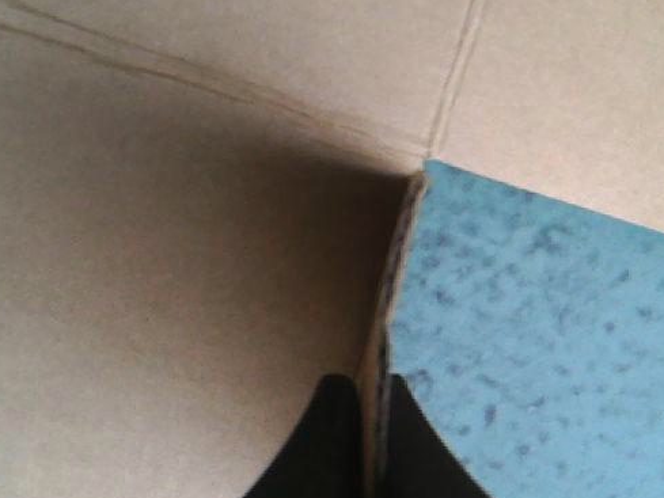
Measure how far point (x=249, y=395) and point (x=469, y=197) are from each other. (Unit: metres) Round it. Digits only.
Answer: 0.07
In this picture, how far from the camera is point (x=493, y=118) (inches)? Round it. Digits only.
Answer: 6
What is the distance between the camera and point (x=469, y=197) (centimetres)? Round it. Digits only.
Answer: 16
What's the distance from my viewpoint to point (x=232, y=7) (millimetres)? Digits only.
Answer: 133
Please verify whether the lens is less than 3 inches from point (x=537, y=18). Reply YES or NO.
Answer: NO.
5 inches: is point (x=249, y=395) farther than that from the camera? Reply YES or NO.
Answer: YES.
